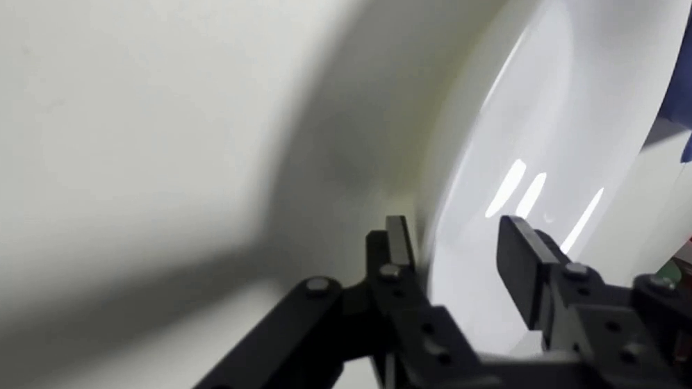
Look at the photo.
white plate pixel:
(563, 118)
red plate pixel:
not in view
